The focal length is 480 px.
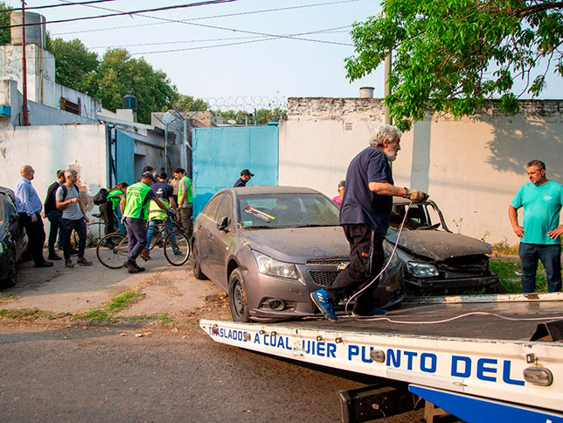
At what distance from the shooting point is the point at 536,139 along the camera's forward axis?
1193cm

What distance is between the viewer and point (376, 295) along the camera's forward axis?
4772mm

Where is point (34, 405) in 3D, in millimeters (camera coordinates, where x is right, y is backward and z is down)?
(-1898, -3653, 1491)

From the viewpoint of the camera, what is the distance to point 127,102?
26.8 m

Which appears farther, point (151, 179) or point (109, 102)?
point (109, 102)

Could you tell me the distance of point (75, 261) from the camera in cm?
986

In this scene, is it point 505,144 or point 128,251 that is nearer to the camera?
point 128,251

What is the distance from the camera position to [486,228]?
39.7 feet

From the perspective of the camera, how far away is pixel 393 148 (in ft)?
14.2

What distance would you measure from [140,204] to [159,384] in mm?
4738

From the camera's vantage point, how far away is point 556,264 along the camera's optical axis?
5626 millimetres

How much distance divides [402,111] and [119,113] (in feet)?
66.1

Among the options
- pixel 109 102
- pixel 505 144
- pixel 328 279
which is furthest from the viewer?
pixel 109 102

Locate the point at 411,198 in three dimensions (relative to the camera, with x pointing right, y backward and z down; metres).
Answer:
(1.07, -3.99, -0.11)

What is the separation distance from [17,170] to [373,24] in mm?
9912

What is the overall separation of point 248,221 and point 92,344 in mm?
2229

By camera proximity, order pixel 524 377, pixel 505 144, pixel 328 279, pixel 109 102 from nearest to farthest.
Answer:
pixel 524 377 → pixel 328 279 → pixel 505 144 → pixel 109 102

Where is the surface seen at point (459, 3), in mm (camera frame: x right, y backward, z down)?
(2889, -7855, -3381)

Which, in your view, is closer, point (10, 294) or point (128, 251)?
point (10, 294)

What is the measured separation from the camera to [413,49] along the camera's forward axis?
9142mm

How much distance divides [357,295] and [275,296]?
834 millimetres

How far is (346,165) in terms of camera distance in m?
12.2

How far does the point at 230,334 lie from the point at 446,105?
7.73 m
